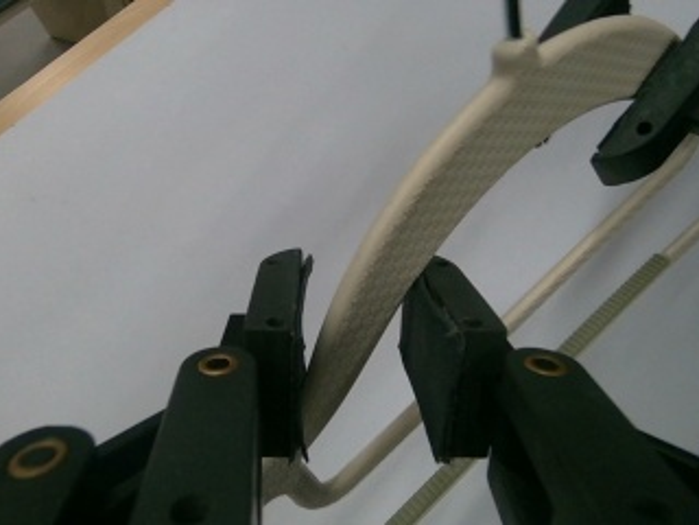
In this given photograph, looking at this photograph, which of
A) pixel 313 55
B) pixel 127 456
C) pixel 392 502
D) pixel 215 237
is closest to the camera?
pixel 127 456

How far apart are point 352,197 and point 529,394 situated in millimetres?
224

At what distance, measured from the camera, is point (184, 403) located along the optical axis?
62mm

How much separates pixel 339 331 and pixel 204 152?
272 mm

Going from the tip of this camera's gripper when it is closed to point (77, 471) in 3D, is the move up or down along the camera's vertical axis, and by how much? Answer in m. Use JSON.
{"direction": "down", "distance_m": 0.019}

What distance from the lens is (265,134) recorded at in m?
0.325

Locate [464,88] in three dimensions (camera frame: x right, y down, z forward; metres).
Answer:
(0.077, -0.118, 0.328)

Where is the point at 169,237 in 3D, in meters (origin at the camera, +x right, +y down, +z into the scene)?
(-0.111, -0.015, 0.280)

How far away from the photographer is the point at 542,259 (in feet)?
0.801

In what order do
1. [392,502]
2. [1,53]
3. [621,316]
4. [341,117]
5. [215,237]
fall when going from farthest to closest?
[1,53] → [341,117] → [215,237] → [621,316] → [392,502]

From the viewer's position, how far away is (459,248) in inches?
9.94

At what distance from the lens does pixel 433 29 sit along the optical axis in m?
0.375

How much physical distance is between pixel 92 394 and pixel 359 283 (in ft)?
0.663

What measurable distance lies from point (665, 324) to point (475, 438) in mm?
179

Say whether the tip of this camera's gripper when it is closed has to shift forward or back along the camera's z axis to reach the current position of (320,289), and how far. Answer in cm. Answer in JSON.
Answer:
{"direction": "forward", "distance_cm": 13.4}

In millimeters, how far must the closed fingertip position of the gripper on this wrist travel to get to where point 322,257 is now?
148

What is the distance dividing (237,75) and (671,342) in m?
0.333

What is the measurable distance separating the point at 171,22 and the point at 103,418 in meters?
0.382

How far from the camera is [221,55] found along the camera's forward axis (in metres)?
0.393

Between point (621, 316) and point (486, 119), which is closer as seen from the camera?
point (486, 119)

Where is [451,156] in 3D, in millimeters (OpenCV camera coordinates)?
(16, -17, 79)

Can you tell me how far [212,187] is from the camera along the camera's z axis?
0.301m

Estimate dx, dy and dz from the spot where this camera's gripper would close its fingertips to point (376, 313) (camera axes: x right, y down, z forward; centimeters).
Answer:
(0.5, 0.3, -2.4)

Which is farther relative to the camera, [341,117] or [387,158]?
[341,117]

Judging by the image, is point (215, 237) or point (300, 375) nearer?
point (300, 375)

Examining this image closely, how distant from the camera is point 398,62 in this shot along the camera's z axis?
355 mm

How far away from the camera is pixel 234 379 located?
2.66 inches
